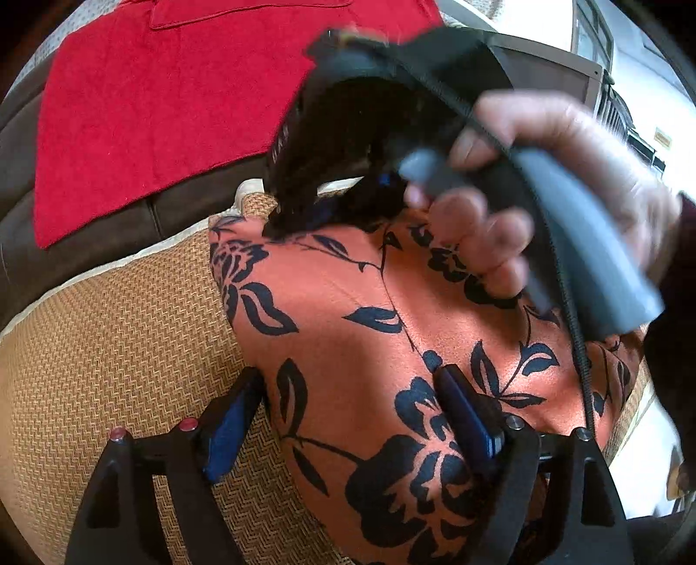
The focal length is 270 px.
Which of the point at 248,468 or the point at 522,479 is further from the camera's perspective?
the point at 248,468

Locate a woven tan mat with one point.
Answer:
[109,339]

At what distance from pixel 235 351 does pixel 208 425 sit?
3.95 inches

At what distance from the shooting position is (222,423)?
0.073m

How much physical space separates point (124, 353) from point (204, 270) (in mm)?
102

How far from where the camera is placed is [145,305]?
0.590ft

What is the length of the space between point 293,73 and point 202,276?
337 mm

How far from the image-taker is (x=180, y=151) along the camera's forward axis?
25.5 cm

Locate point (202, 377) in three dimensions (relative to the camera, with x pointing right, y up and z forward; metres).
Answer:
(-0.094, -0.052, 0.149)

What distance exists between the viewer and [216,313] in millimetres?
184

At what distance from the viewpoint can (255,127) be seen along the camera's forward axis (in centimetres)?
30.1

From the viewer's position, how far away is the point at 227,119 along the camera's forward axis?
27.2cm

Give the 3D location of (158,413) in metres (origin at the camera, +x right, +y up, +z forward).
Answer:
(-0.121, -0.075, 0.127)

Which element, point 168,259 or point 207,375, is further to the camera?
point 168,259

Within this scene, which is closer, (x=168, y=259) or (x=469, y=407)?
(x=469, y=407)

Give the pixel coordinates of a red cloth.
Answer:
(165, 96)

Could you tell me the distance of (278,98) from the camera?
301 millimetres

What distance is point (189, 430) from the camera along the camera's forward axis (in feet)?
0.217
